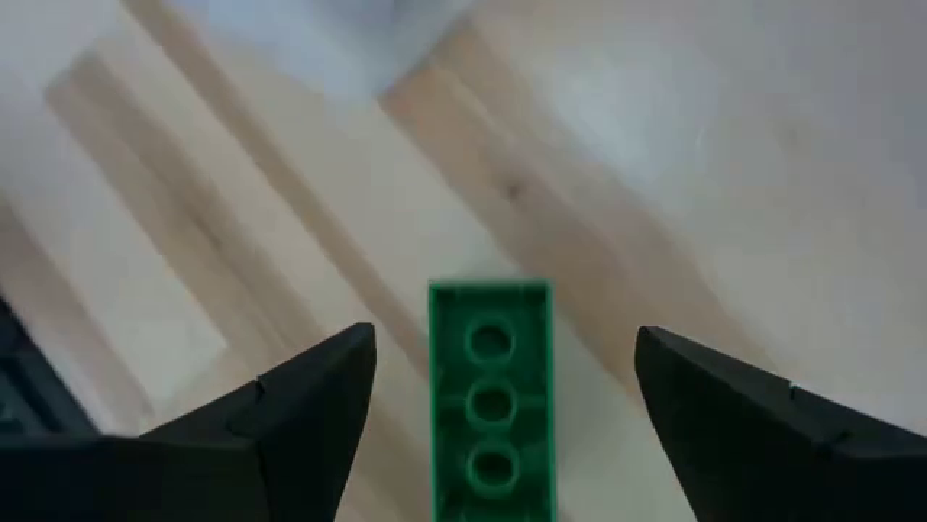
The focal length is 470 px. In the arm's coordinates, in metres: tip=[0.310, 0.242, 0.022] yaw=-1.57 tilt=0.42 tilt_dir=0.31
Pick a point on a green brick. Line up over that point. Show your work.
Green brick: at (490, 406)
Where the gripper would land: (510, 337)
Offset right in the picture ≈ -0.005 m
Offset up in the picture ≈ -0.018 m
Picture right, in the arm's axes = (cos(yaw), sin(yaw)) = (cos(-1.57), sin(-1.57)) = (0.001, -1.000)
Picture up, in the arm's axes = (-sin(yaw), cos(yaw)) = (1.000, 0.001)
Move = offset right × picture right + offset up × picture up = -0.005 × (0.001, -1.000) + (-0.018) × (1.000, 0.001) = (-0.018, 0.005) m
Target = tip + move = (0.310, 0.242) + (-0.018, 0.005) = (0.292, 0.247) m
Distance to move = √((-0.018)² + 0.005²) = 0.019 m
Lined up before the move (within 0.02 m)? 0.019 < 0.02, so yes
